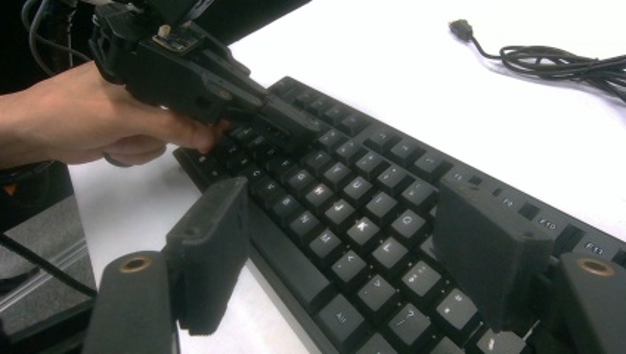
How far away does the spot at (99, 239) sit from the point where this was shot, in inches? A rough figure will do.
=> 10in
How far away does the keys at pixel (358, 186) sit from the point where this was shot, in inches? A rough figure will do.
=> 8in
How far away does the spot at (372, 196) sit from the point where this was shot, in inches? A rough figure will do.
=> 7in
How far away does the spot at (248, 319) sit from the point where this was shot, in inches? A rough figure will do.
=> 7in
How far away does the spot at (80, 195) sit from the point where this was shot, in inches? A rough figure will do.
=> 11in
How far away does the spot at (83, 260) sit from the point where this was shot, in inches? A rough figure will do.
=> 42in
